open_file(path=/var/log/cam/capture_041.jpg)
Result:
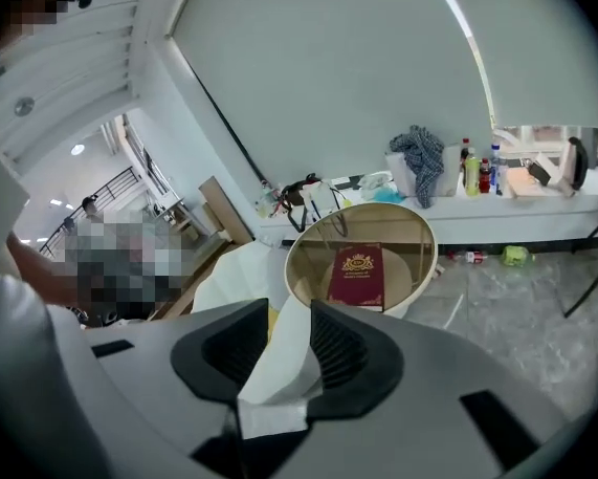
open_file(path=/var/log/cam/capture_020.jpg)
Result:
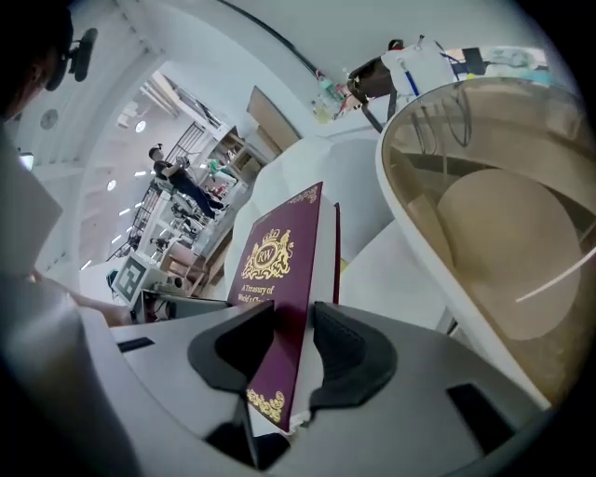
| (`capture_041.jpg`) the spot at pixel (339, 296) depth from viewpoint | 43.7 centimetres |
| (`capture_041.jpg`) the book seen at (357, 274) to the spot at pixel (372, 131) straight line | 76.7 centimetres |
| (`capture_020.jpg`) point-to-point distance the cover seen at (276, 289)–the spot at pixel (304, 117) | 124.8 centimetres |
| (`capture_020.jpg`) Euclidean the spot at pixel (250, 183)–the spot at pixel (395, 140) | 222.1 centimetres |
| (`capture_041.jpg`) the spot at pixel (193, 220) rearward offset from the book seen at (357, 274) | 170.5 centimetres |
